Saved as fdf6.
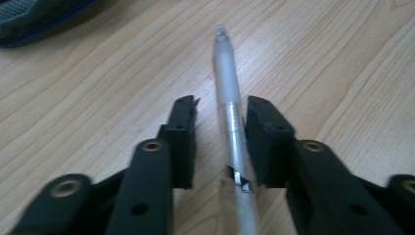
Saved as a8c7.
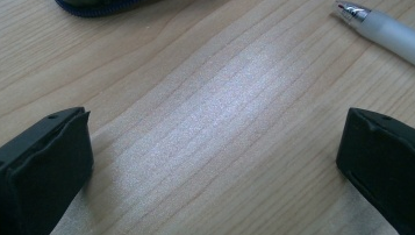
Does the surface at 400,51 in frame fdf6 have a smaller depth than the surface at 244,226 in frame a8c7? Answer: No
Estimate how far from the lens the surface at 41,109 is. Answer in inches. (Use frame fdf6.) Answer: 4.5
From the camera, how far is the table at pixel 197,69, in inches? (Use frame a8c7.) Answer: 4.4
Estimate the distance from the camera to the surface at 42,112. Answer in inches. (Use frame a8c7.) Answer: 4.0
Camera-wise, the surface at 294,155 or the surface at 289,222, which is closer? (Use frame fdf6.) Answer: surface at 294,155
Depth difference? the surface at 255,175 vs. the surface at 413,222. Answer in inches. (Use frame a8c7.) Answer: 1.2
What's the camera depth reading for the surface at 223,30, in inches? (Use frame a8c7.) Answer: 4.8
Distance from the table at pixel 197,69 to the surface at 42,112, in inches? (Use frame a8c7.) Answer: 2.7
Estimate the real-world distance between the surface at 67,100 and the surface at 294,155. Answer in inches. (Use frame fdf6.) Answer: 4.6
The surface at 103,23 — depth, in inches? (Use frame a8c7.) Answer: 4.8
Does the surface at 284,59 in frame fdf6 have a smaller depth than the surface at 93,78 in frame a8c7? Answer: No
